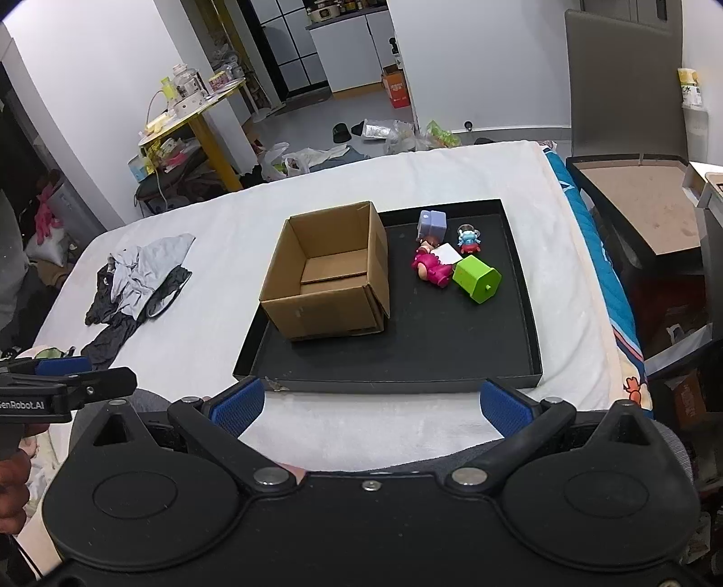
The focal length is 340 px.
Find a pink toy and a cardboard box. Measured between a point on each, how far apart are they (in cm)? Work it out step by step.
Pink toy: pixel (428, 266), depth ~ 50.4 cm
Cardboard box: pixel (307, 280), depth ~ 57.9 cm
Difference across the image ~ 19.8 cm
Depth difference = 57.9 - 50.4 = 7.5 cm
Total distance = sqrt(difference across the image**2 + depth difference**2) = sqrt(19.8**2 + 7.5**2) = 21.2 cm
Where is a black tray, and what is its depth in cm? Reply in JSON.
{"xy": [440, 341], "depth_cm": 45.3}
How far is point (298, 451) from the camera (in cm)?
41.2
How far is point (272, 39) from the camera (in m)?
2.519
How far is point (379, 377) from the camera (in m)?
0.442
